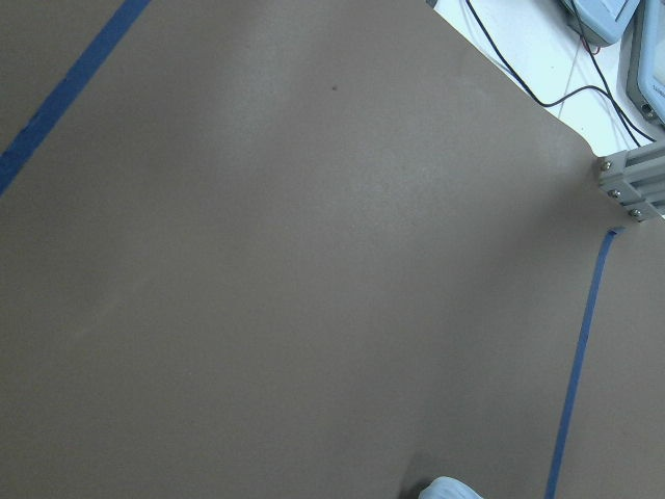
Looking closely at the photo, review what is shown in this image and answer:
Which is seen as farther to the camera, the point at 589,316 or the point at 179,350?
the point at 589,316

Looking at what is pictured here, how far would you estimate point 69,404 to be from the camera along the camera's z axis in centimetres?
22.2

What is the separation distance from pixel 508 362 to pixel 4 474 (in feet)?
1.008

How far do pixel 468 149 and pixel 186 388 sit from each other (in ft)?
0.855

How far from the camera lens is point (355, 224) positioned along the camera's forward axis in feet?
1.019

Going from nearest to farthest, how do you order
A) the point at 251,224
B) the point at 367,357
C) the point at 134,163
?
the point at 134,163 → the point at 251,224 → the point at 367,357

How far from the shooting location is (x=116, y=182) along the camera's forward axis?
24.7 cm

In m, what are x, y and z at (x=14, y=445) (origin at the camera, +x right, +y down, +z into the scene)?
(-0.139, 0.084, 0.210)

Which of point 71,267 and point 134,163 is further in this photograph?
point 134,163

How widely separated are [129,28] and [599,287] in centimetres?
40.1

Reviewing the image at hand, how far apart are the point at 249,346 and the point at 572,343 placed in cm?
26.8

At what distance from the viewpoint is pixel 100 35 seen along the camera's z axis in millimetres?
255

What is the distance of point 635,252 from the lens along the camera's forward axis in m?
0.446

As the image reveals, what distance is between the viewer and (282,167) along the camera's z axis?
0.292m

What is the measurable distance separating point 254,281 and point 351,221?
7.6 cm

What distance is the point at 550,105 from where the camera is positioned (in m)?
0.588

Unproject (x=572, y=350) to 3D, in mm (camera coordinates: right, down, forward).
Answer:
(191, 79, 386)

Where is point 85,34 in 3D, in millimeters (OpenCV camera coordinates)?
(-129, -114, 251)

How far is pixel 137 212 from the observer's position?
0.250 m

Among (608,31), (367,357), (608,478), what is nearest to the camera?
(367,357)

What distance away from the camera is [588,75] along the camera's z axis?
63.7 centimetres

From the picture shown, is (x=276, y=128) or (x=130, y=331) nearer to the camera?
(x=130, y=331)

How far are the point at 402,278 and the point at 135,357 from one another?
16.9cm
